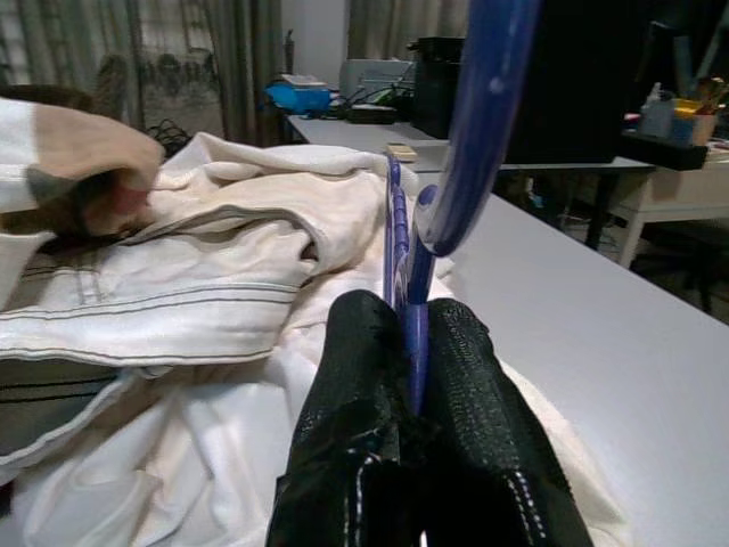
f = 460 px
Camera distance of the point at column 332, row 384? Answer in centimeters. 7 cm.
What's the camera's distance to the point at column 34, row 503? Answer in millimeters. 168 mm.
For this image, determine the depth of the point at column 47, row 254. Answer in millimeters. 215 mm.
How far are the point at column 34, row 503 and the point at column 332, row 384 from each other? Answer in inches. 7 in.
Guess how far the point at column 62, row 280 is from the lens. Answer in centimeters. 20 cm.
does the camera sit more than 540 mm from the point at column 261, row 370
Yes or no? No.
